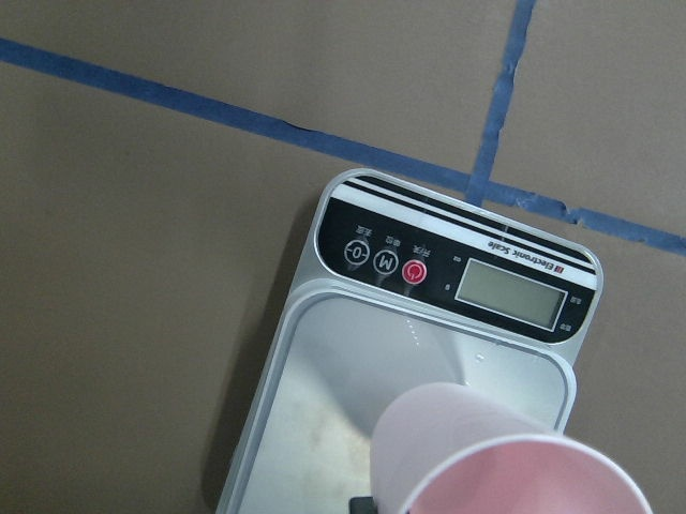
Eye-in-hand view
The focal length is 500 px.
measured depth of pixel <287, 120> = 24.0 centimeters
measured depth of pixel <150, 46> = 22.9 centimeters
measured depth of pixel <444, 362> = 23.2 centimeters
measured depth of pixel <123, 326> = 24.4 centimeters
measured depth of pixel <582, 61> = 25.2 centimeters
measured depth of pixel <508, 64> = 24.9 centimeters
